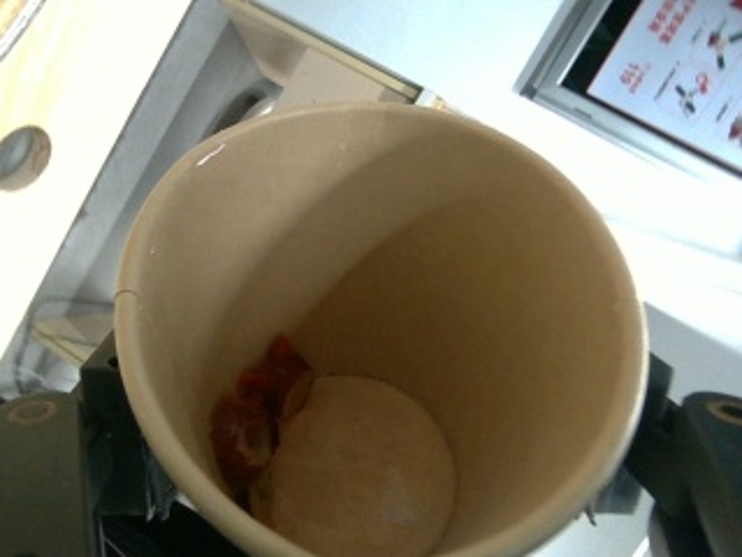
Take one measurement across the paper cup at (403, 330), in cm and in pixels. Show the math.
Real size ~ 7.2 cm
Endpoints: (117, 330), (645, 330)
Apparent size = 645 - 117 = 528 px
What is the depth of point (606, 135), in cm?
127.8
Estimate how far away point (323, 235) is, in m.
0.12
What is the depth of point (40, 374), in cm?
170.7
